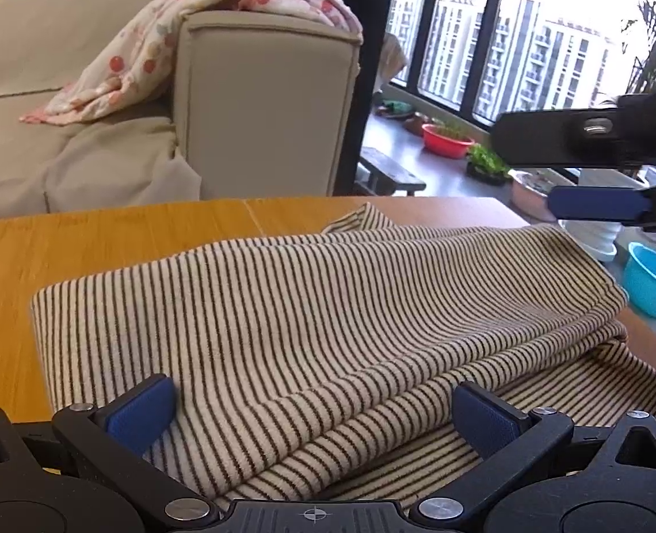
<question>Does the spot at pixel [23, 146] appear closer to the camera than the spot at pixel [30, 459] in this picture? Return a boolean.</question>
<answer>False</answer>
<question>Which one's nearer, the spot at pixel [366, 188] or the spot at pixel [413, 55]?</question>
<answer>The spot at pixel [366, 188]</answer>
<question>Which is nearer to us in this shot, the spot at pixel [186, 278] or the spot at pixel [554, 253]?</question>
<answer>The spot at pixel [186, 278]</answer>
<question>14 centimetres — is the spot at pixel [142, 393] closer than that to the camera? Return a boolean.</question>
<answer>True</answer>
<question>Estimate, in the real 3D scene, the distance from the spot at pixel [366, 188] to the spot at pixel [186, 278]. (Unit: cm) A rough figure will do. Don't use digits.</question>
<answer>One hundred twenty-nine centimetres</answer>
